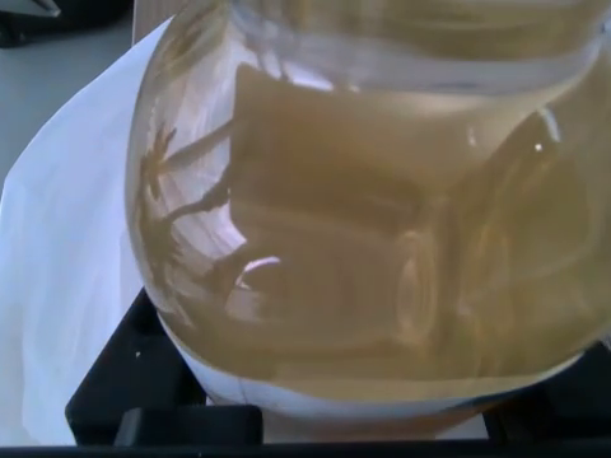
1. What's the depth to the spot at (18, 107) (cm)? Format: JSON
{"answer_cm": 116.5}
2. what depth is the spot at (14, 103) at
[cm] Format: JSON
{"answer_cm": 117.3}
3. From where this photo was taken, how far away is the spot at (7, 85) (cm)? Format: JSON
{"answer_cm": 120.7}
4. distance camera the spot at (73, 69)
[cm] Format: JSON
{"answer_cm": 124.6}
